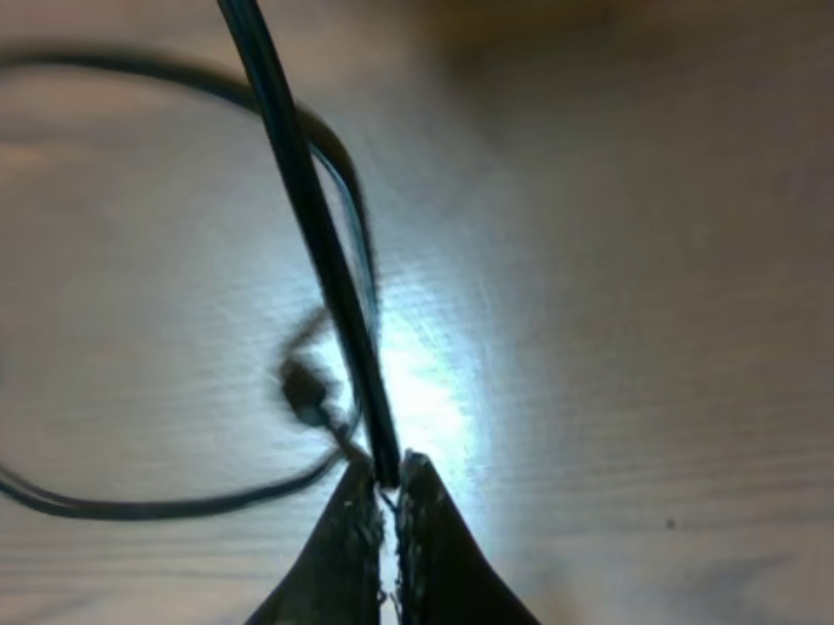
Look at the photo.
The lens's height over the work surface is 15.1 cm.
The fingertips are 8.2 cm off the work surface.
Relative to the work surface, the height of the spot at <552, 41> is 0.0 cm.
